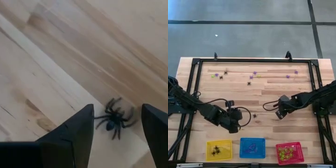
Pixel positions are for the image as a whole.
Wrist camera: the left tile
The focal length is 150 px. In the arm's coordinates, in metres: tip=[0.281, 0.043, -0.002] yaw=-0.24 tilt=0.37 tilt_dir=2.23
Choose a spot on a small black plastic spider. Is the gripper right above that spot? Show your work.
Small black plastic spider: pixel (113, 118)
Spot straight below the gripper: (122, 106)
Offset right in the image ≈ -0.006 m
Offset up in the image ≈ -0.010 m
Image right, in the arm's axes = (cos(yaw), sin(yaw)) = (cos(-0.24), sin(-0.24)) = (0.971, -0.238)
Image up, in the arm's axes = (-sin(yaw), cos(yaw)) = (0.238, 0.971)
Move = offset right * image right + offset up * image up = -0.006 * (0.971, -0.238) + (-0.010) * (0.238, 0.971) = (-0.008, -0.008) m
Target = tip + move = (0.281, 0.043) + (-0.008, -0.008) = (0.273, 0.035) m
Distance to move = sqrt((-0.008)^2 + (-0.008)^2) = 0.011 m
Lined up (within 0.02 m)? 0.011 < 0.02, so yes
